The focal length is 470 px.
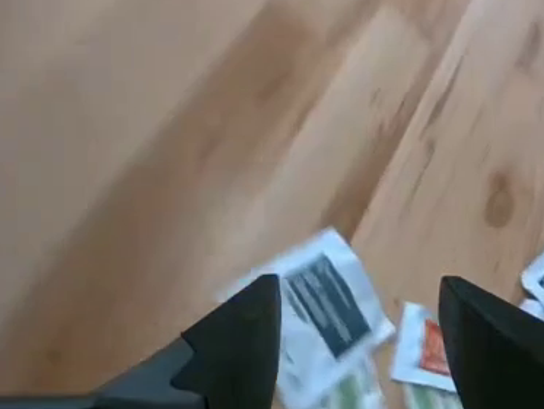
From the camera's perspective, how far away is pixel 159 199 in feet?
0.567

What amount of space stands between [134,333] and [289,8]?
157mm

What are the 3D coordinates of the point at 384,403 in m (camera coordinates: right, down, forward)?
(0.043, 0.077, 0.176)

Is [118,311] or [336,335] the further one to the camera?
[336,335]

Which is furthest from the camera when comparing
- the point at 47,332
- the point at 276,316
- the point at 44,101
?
the point at 44,101

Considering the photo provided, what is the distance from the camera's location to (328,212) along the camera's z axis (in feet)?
0.645

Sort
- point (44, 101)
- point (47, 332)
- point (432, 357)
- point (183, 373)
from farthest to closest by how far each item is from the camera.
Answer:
point (432, 357), point (44, 101), point (47, 332), point (183, 373)

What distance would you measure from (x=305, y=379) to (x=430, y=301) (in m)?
0.069

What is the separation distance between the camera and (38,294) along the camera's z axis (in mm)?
151

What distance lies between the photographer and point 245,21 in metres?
0.210

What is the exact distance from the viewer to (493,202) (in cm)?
23.4

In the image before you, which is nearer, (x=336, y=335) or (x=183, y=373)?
(x=183, y=373)

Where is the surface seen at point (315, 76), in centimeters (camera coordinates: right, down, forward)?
(2.0, -5.8, 21.6)

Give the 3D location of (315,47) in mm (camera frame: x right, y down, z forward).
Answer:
(21, -73, 221)

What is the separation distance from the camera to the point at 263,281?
3.93 inches

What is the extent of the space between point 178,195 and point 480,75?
188 millimetres

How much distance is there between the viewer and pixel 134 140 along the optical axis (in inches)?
6.94

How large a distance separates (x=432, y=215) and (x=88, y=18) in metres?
0.164

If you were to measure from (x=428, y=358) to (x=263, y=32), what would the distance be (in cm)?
15.7

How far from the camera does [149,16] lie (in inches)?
7.63

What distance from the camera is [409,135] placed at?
22.6cm

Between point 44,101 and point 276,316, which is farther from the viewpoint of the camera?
point 44,101
